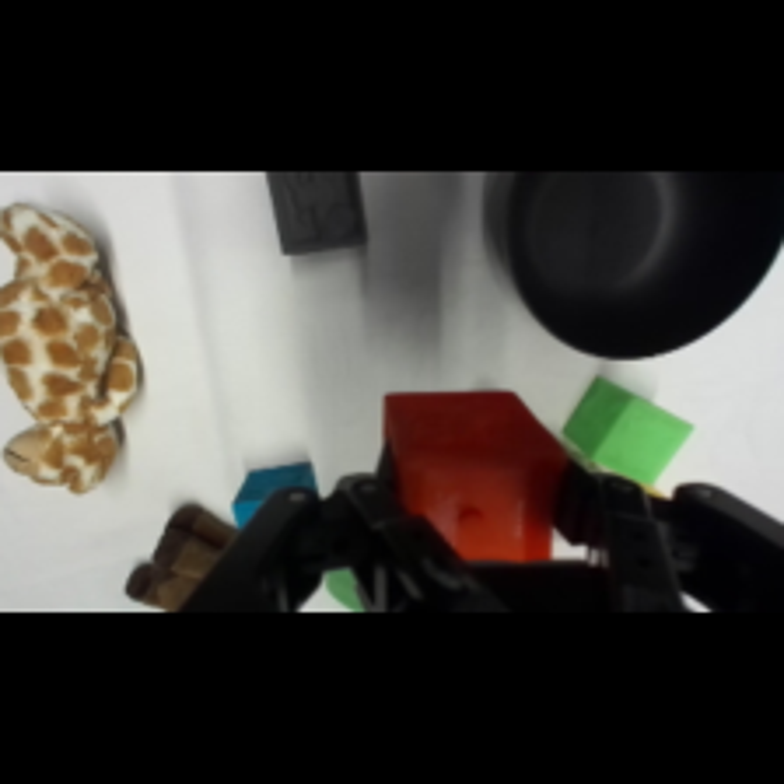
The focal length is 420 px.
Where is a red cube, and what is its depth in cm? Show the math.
Position in the image: (474, 474)
Edges: (397, 477), (558, 477)
Size in pixels = 558 − 397 = 161 px
Physical size ≈ 4.9 cm
Distance from the camera = focal length × physical size / size in pixels = 420 × 4.9 / 161 = 12.8 cm
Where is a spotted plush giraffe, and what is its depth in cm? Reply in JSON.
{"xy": [61, 341], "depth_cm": 26.3}
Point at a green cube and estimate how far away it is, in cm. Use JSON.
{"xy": [628, 428], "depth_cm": 31.0}
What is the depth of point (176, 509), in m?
0.369
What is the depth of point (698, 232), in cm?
30.1
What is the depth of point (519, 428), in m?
0.145
